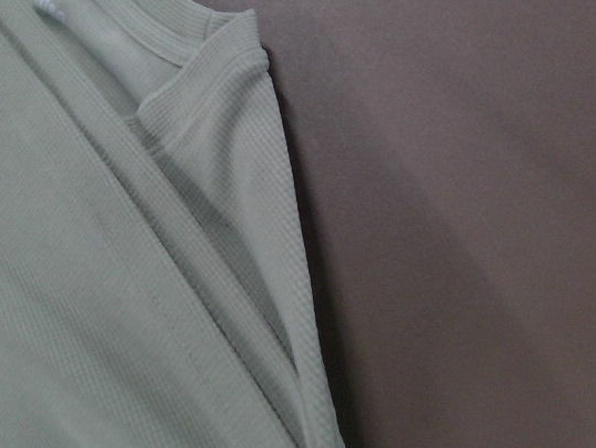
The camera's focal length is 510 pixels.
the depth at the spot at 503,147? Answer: 18.9 centimetres.
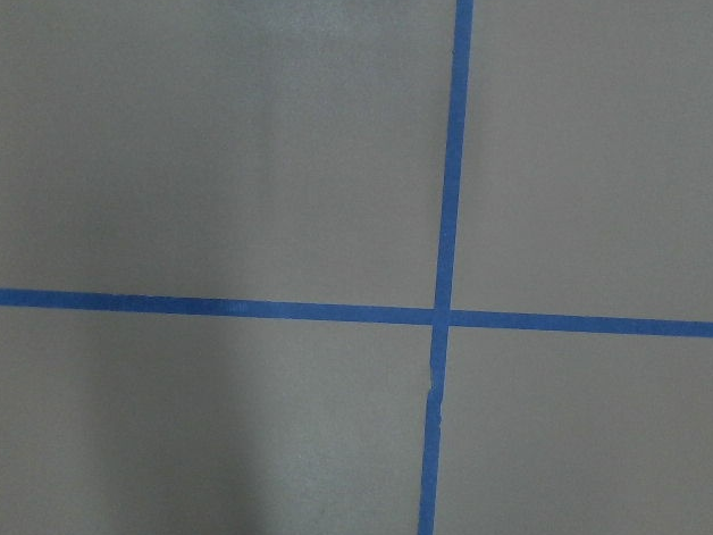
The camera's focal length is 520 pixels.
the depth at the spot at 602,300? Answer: 32.6 centimetres.
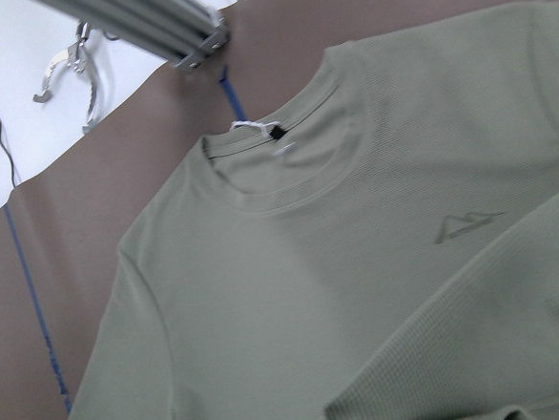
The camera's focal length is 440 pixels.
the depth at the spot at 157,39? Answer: 41.5 centimetres.
